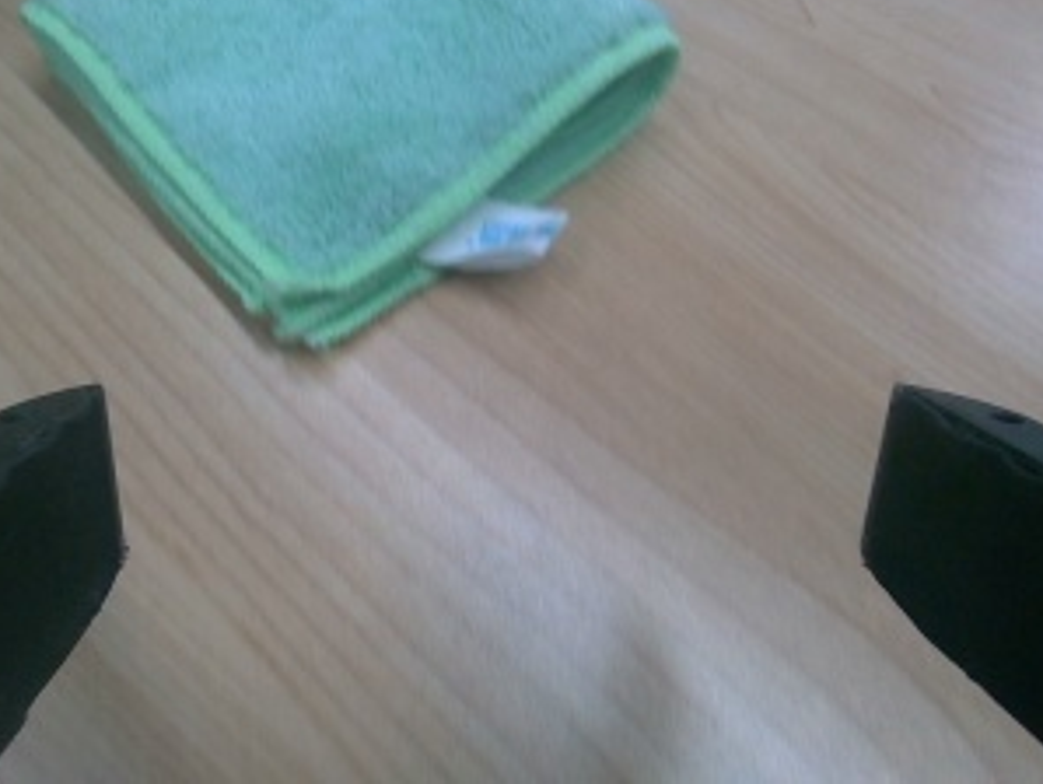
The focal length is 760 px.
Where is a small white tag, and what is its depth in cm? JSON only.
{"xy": [495, 239], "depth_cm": 17.4}
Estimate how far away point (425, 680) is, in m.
0.14
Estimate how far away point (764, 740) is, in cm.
13.2
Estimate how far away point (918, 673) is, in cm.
13.7
